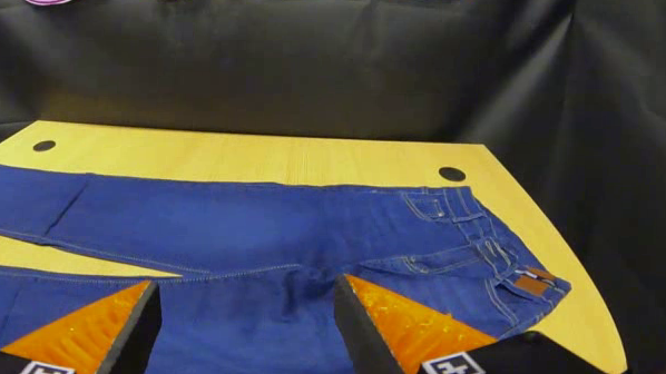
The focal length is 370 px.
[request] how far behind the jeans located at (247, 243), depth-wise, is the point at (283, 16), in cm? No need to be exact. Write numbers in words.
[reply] eighteen centimetres
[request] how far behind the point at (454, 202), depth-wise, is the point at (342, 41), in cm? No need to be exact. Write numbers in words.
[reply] eleven centimetres
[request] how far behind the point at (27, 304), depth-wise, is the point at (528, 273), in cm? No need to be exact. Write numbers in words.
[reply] sixteen centimetres
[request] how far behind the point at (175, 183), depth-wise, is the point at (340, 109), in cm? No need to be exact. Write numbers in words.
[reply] twenty-four centimetres
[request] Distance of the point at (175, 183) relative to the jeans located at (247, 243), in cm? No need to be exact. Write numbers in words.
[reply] nineteen centimetres
